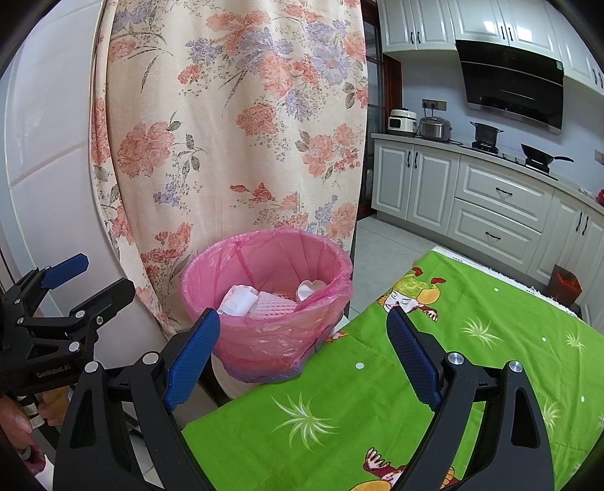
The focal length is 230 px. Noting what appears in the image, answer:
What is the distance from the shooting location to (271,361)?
235mm

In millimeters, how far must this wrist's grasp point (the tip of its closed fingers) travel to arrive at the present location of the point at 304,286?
262

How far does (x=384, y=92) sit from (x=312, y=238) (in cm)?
221.5

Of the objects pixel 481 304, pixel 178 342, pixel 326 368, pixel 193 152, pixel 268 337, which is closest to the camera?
pixel 178 342

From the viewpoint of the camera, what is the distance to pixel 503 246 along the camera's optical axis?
1.17 metres

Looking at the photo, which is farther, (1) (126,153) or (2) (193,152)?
(2) (193,152)

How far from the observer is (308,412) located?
0.688 ft

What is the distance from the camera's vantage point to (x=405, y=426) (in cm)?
17.7

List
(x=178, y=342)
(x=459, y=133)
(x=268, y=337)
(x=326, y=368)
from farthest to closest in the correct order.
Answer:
(x=459, y=133) > (x=326, y=368) > (x=268, y=337) > (x=178, y=342)

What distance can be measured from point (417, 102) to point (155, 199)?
238.6 centimetres

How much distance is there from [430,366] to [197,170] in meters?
0.46

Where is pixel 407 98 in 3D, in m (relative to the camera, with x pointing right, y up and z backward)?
(1.046, 1.514, -1.801)

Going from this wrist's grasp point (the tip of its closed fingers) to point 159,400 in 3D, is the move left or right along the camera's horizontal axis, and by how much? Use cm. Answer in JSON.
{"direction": "left", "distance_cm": 4.2}

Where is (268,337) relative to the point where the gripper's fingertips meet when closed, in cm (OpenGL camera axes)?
(-3.8, -5.5, -9.8)

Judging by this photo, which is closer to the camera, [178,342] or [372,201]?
[178,342]

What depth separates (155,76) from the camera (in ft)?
0.80

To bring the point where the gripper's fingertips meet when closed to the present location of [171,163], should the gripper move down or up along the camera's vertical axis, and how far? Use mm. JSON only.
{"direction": "up", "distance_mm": 182}

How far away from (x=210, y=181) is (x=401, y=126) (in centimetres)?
180.7

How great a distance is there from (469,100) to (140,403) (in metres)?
2.27

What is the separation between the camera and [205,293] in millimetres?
361

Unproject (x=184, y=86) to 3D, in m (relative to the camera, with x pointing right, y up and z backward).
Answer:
(-0.217, 0.296, -0.305)

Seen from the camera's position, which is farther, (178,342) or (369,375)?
(369,375)

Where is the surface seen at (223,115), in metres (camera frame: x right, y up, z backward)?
(-0.156, 0.262, -0.382)

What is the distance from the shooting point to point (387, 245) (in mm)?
1706

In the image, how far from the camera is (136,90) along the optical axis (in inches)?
9.30

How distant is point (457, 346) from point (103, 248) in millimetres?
590

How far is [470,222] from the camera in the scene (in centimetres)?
135.3
